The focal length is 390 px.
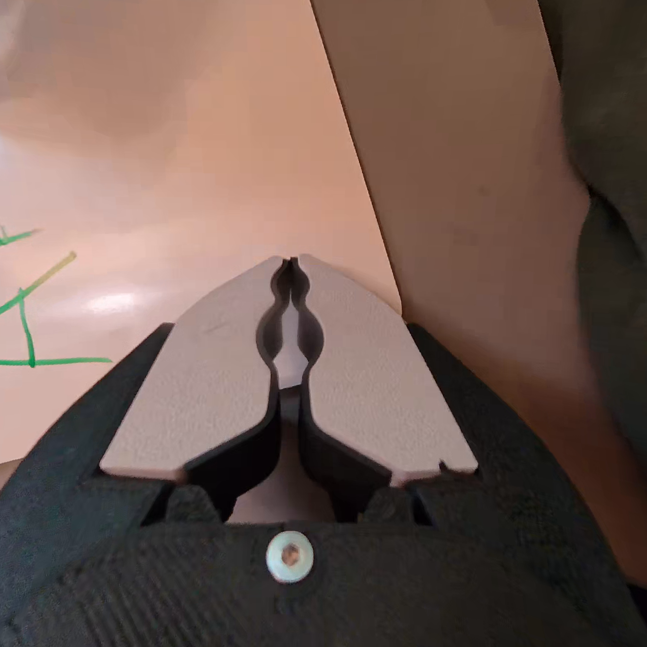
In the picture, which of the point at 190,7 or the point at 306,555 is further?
the point at 190,7

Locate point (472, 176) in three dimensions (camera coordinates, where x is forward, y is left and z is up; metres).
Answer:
(0.147, -0.055, 0.056)

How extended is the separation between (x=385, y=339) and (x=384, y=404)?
0.020 meters

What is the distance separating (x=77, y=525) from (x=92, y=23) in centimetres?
19.3

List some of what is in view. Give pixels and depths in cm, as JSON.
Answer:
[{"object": "whiteboard", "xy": [179, 74], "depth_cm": 14.8}]

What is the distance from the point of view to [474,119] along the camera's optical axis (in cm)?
14.7

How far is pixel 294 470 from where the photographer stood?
148 millimetres

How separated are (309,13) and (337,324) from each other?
0.135 metres

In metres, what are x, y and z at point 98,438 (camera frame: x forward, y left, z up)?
(0.068, 0.040, -0.020)

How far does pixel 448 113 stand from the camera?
0.147m

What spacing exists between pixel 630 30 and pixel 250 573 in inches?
7.04

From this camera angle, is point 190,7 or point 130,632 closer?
point 130,632

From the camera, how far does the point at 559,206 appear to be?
146 mm

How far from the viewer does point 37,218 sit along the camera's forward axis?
5.86 inches

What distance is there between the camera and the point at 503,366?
0.480 ft

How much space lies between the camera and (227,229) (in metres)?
0.148

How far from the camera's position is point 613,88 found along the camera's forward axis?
126 mm
